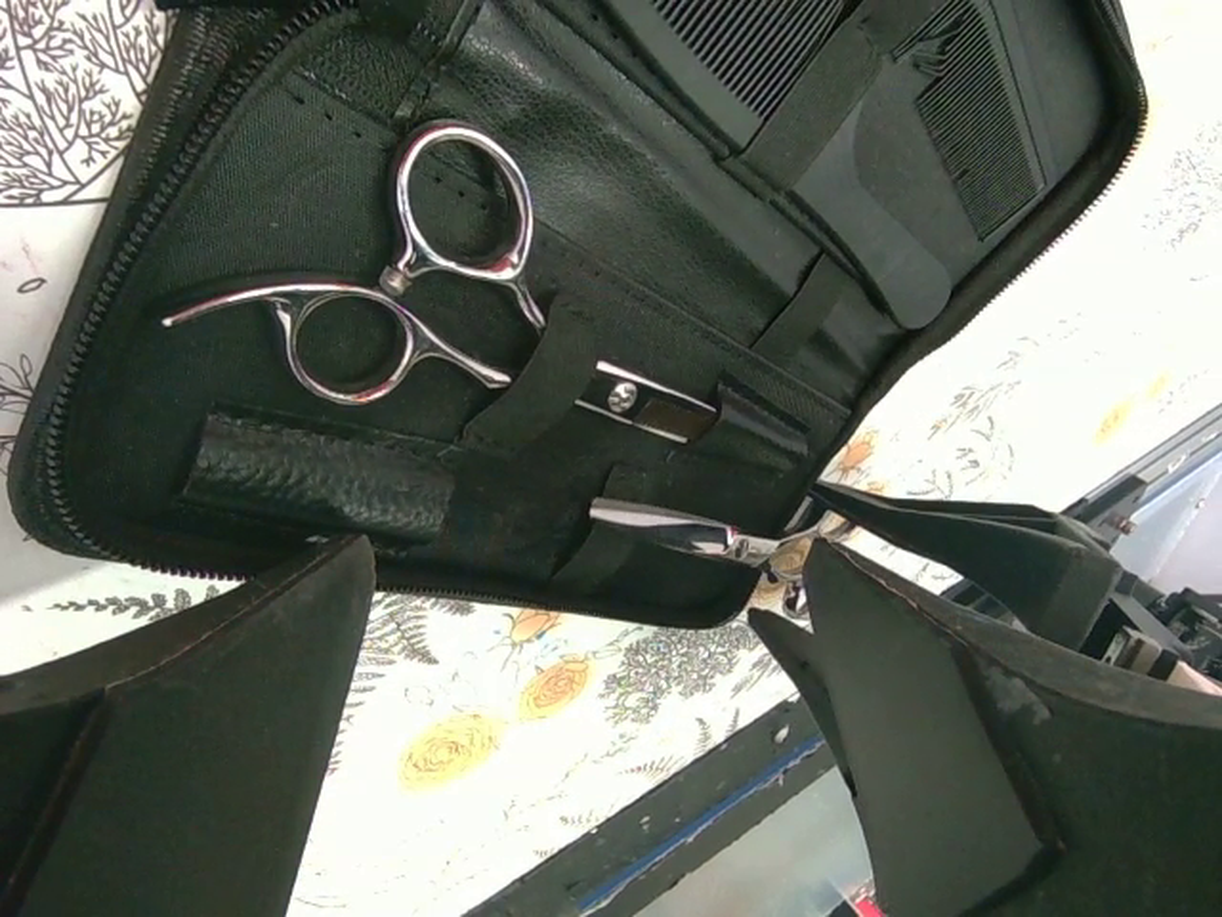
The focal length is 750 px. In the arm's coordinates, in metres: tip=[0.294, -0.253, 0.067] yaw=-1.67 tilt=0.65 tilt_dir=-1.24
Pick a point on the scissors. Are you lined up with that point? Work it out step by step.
Scissors: at (621, 396)
Spot straight below the gripper: (496, 462)
Error right in the picture ≈ 0.032 m
Error up in the picture ≈ 0.010 m
Picture right, in the arm's axes = (cos(yaw), sin(yaw)) = (cos(-1.67), sin(-1.67)) = (-0.099, -0.995)
Picture up, in the arm's axes = (-sin(yaw), cos(yaw)) = (0.995, -0.099)
Move = error right × picture right + error up × picture up = 0.032 × (-0.099, -0.995) + 0.010 × (0.995, -0.099) = (0.007, -0.033) m
Goal = tip + move = (0.294, -0.253) + (0.007, -0.033) = (0.301, -0.286) m
Length of the move = √(0.007² + (-0.033)²) = 0.034 m
Lined up (within 0.02 m)? 0.034 ≥ 0.02, so no
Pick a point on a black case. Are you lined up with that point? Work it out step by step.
Black case: at (787, 191)
Spot straight below the gripper: (496, 462)
Error right in the picture ≈ 0.078 m
Error up in the picture ≈ 0.051 m
Picture right, in the arm's axes = (cos(yaw), sin(yaw)) = (cos(-1.67), sin(-1.67)) = (-0.099, -0.995)
Picture up, in the arm's axes = (-sin(yaw), cos(yaw)) = (0.995, -0.099)
Move = error right × picture right + error up × picture up = 0.078 × (-0.099, -0.995) + 0.051 × (0.995, -0.099) = (0.043, -0.083) m
Goal = tip + move = (0.294, -0.253) + (0.043, -0.083) = (0.337, -0.336) m
Length of the move = √(0.043² + (-0.083)²) = 0.093 m
Lined up (within 0.02 m)? 0.093 ≥ 0.02, so no
